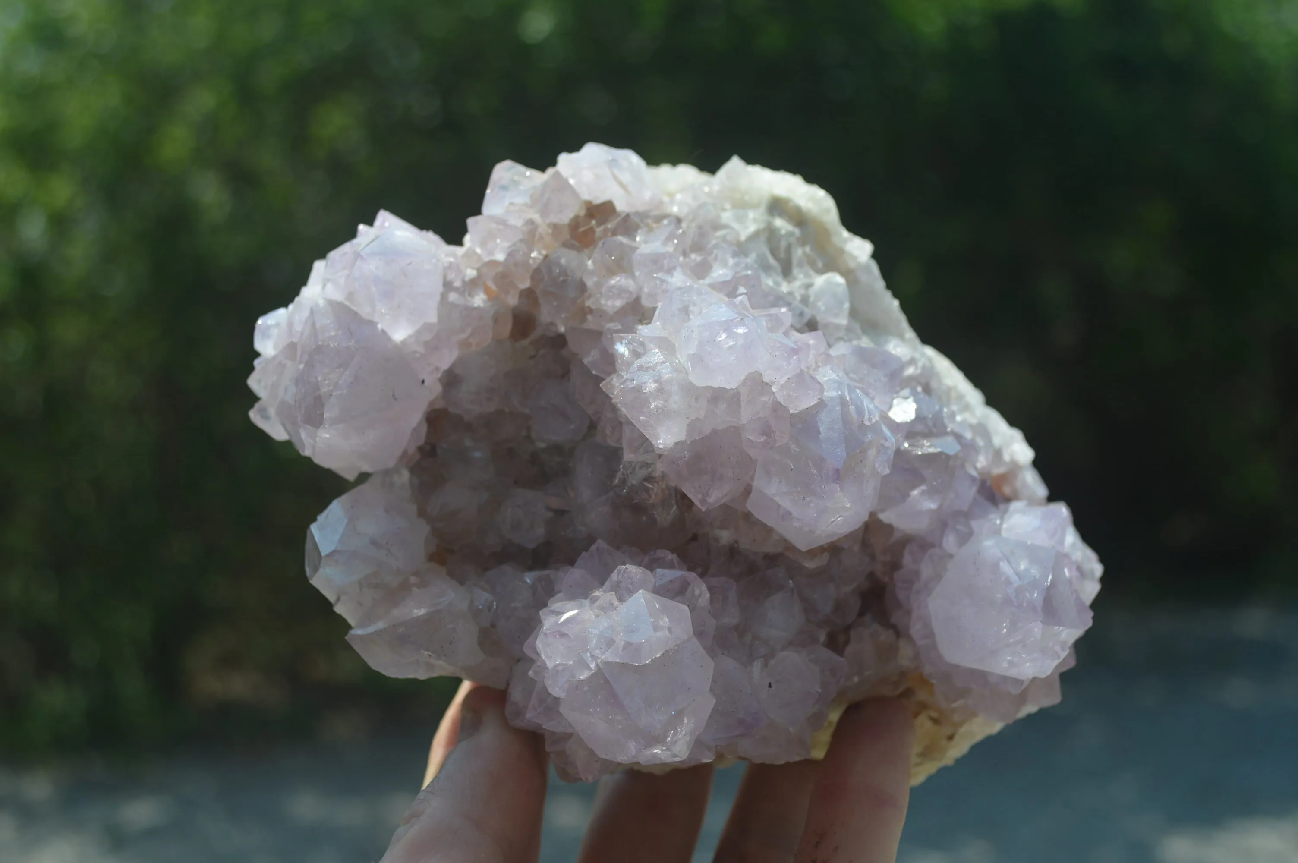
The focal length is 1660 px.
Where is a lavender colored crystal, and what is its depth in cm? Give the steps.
Position in the image: (665, 475)
Edge pixels: (263, 319), (1087, 625)
Size in the image = sqrt((1087 - 263)^2 + (625 - 319)^2) = 879 px
Real size ≈ 14.0 cm
Distance = focal length * real size / size in the image = 1660 * 14.0 / 879 = 26.4 cm
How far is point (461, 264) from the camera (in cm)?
27.2
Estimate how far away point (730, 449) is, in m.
0.25
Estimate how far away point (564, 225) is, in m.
0.27
